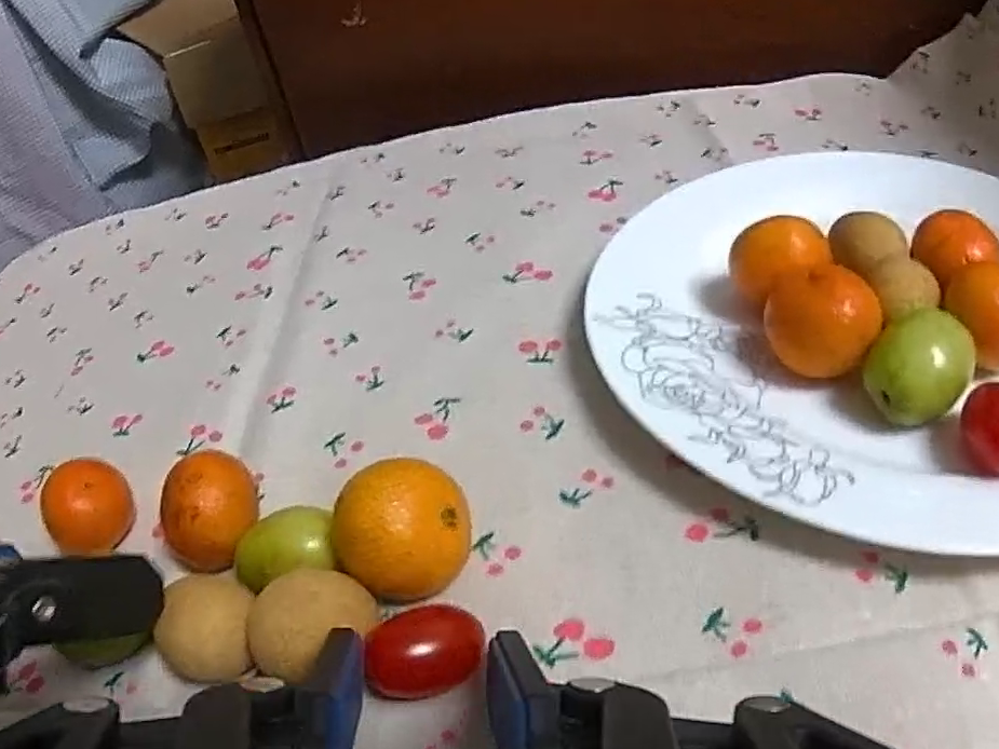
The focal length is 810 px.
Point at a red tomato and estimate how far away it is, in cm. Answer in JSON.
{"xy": [423, 650], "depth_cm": 16.2}
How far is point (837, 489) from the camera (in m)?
0.169
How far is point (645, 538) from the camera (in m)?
0.190
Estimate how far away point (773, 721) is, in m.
0.083
